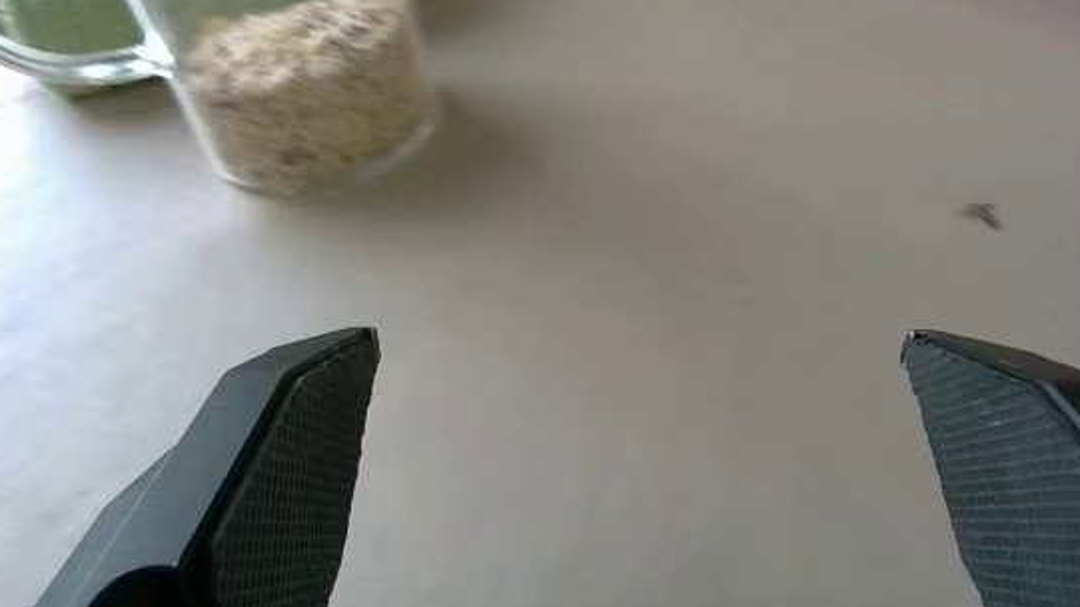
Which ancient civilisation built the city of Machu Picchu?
The Inca civilisation
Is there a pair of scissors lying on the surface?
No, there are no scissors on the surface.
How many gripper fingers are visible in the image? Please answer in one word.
Two
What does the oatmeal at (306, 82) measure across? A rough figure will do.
5cm
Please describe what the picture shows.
The picture shows a dark gripper open above a pale, plain surface, with a clear container of beige, flaky material and part of a greenish container near the upper left corner.
